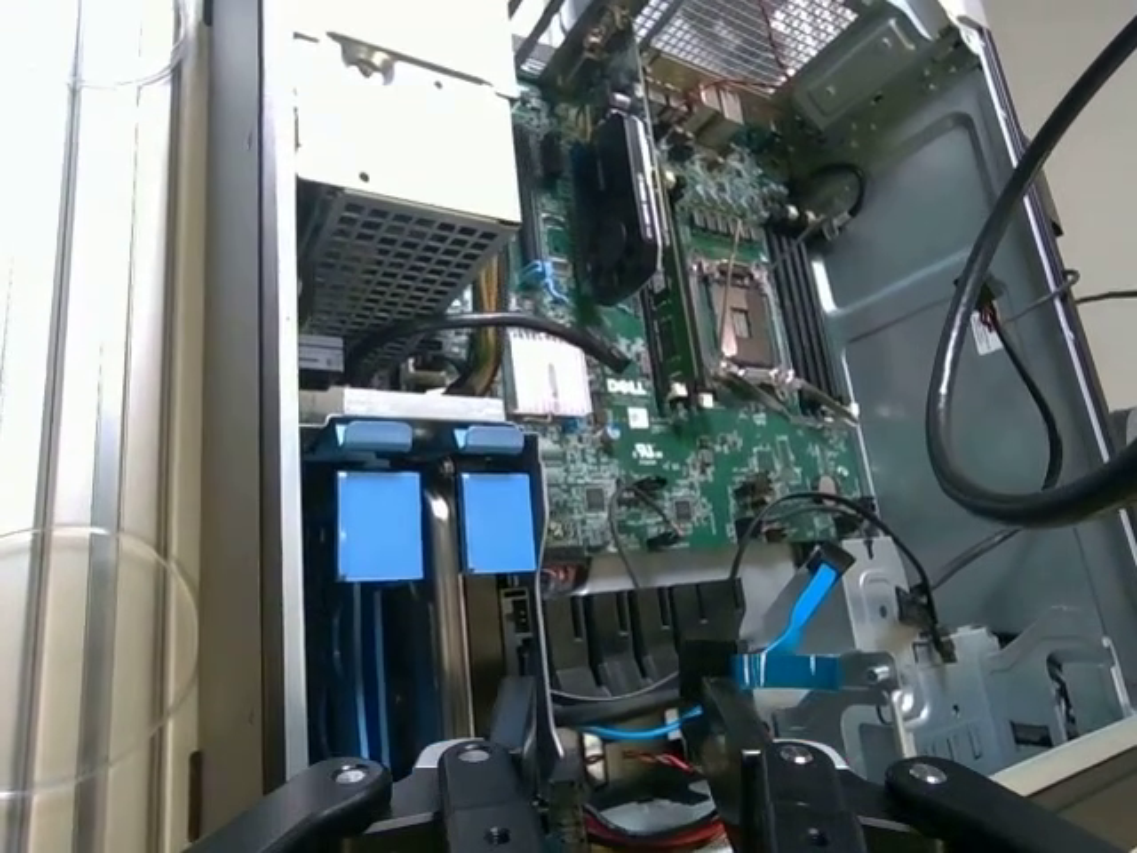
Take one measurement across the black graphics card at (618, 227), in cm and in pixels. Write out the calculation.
Physical span ≈ 9.9 cm
Edge pixels: (615, 111), (620, 301)
Span in pixels = √((620 − 615)² + (301 − 111)²) = 190 px
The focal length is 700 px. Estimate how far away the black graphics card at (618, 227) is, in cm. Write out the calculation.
Distance from the camera = focal length × physical span / span in pixels = 700 × 9.9 / 190 = 36.5 cm
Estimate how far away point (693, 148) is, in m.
0.480
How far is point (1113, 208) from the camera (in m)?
1.029
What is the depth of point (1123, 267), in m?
1.010
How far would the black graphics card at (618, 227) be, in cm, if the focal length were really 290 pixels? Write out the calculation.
Distance from the camera = focal length × physical span / span in pixels = 290 × 9.9 / 190 = 15.1 cm
